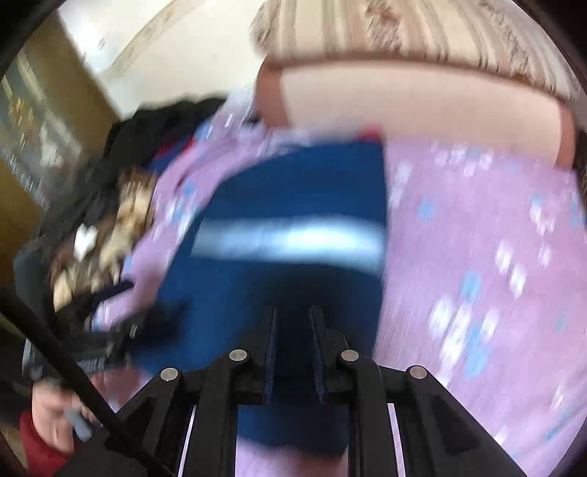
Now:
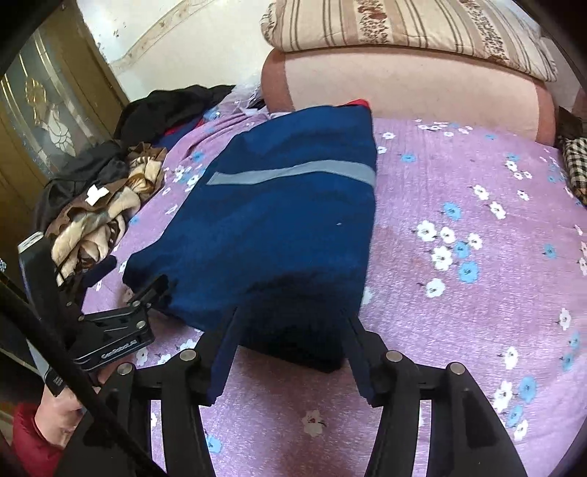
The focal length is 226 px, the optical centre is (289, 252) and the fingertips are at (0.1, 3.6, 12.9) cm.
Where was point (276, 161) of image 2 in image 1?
[273, 209]
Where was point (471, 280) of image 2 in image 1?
[477, 371]
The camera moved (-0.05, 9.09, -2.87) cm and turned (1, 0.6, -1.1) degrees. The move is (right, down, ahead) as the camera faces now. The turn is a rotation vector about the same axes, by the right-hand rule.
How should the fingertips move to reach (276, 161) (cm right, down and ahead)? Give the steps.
In image 1: (273, 209)
Lens distortion: too large to triangulate
Estimated depth: about 28.1 cm
Right of the camera: about -1.7 cm
Down from the camera: about -12.1 cm
From the fingertips = (right, down, depth) - fingertips = (-1.7, -12.1, 28.1) - (0.1, 3.6, 12.9) = (-1.8, -15.7, 15.2) cm
Between the fingers? no
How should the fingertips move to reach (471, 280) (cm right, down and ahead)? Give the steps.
In image 1: (477, 371)
Lens distortion: too large to triangulate
Estimated depth: about 16.4 cm
Right of the camera: about 17.5 cm
Down from the camera: about 2.6 cm
From the fingertips = (right, down, depth) - fingertips = (17.5, 2.6, 16.4) - (0.1, 3.6, 12.9) = (17.4, -1.0, 3.5) cm
Between the fingers? no
